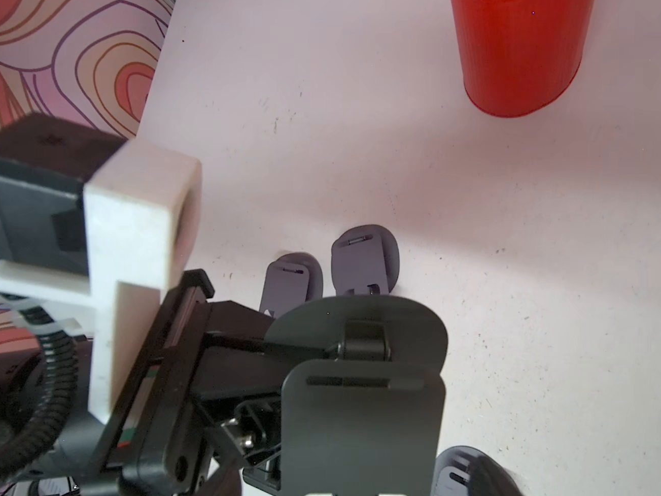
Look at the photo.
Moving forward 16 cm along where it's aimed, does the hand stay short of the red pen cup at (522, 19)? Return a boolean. True
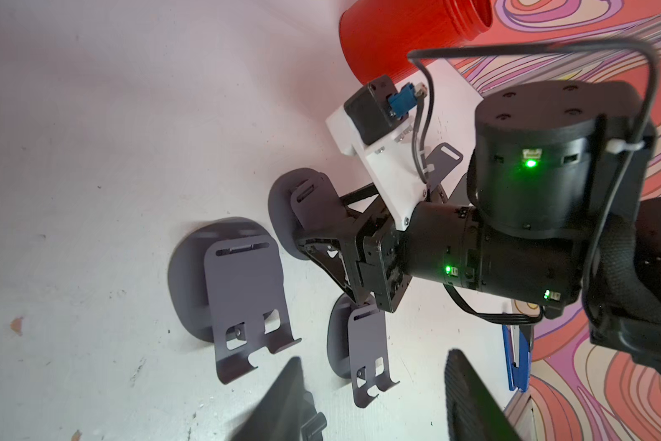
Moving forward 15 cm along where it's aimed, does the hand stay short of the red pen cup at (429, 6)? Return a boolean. True
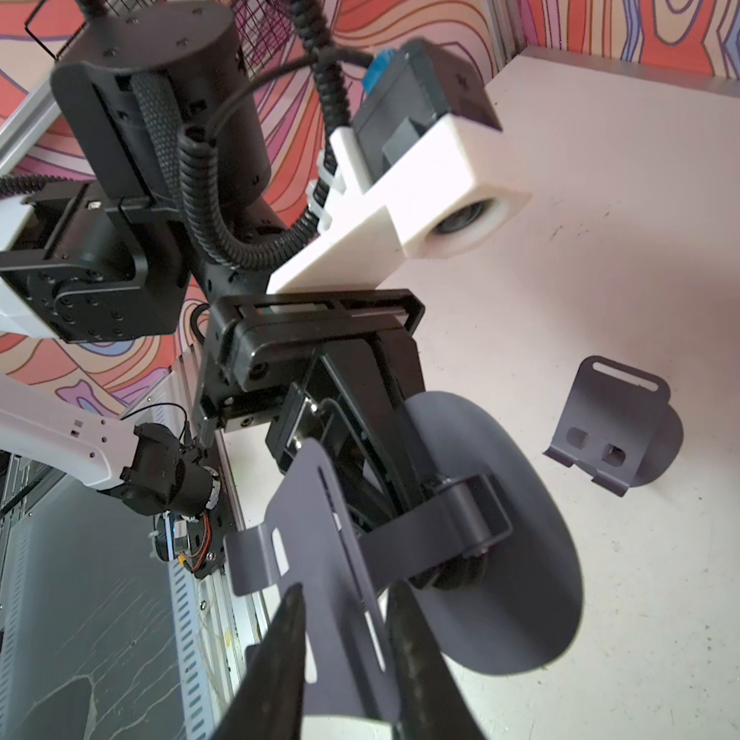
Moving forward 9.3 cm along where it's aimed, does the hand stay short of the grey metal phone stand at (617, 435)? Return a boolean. True
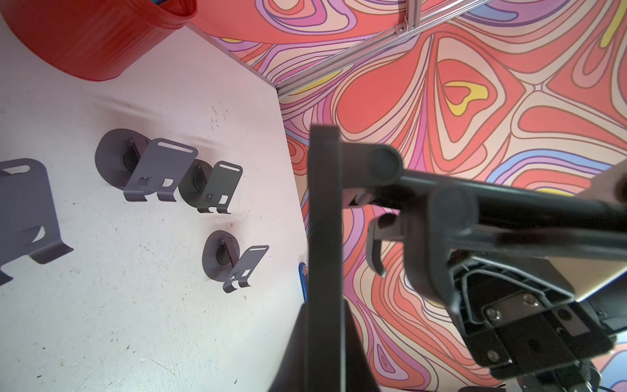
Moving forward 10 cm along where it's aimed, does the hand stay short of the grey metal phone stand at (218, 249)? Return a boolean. True
